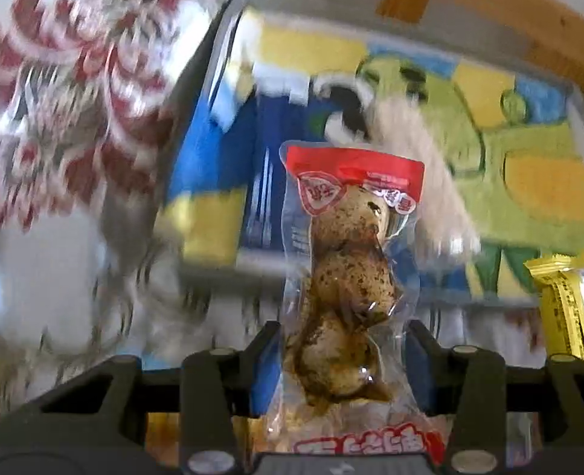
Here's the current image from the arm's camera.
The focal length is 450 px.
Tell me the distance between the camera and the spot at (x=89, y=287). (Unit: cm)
21.2 cm
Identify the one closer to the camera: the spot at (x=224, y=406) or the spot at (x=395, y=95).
the spot at (x=224, y=406)
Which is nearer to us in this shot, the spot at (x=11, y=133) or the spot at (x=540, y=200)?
the spot at (x=11, y=133)
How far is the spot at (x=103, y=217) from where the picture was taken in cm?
22.6 cm
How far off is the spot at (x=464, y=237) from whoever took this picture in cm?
24.4 cm
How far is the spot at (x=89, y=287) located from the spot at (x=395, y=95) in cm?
26.9 cm
